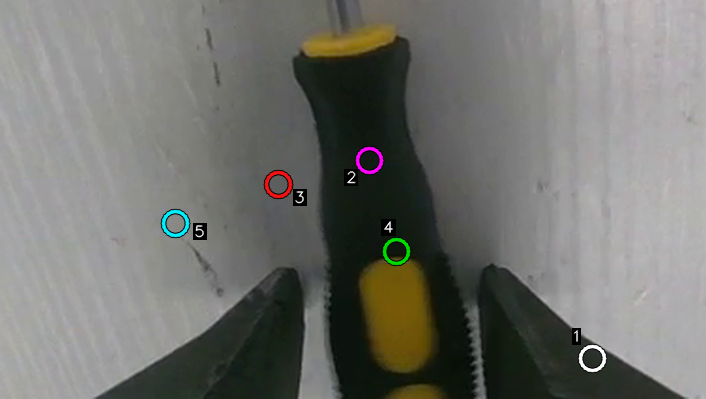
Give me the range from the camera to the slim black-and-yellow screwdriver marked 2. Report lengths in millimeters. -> ~132 mm
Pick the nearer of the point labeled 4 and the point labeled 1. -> the point labeled 1
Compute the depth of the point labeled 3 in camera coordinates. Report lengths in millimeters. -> ~144 mm
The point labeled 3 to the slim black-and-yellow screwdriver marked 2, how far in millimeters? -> ~21 mm
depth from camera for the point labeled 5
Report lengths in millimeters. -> ~148 mm
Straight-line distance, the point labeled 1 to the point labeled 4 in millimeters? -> ~45 mm
